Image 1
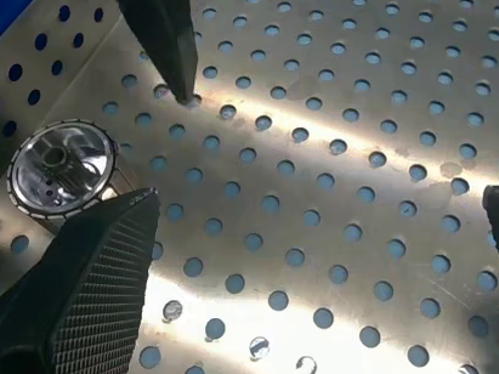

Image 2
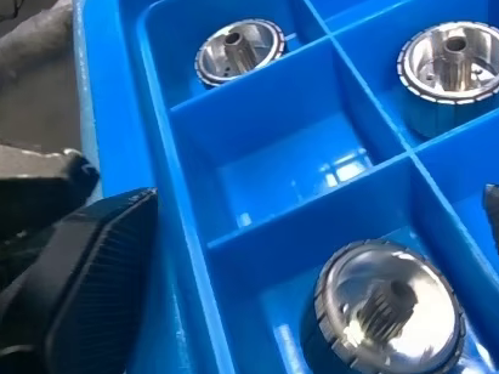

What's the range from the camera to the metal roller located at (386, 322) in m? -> 0.105
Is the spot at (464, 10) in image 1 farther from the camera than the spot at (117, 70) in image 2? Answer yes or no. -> Yes.
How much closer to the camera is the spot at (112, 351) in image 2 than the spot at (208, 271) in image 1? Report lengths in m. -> 0.097
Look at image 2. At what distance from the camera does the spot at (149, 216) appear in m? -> 0.088
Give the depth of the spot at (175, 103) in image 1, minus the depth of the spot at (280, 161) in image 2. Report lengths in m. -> 0.045
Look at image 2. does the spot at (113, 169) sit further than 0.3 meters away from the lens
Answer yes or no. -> No.
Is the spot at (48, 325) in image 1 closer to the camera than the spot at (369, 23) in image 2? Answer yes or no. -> Yes.
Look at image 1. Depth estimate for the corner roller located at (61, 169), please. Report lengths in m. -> 0.166
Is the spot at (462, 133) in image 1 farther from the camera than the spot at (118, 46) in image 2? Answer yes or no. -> Yes.
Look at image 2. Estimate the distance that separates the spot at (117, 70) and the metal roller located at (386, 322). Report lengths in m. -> 0.100
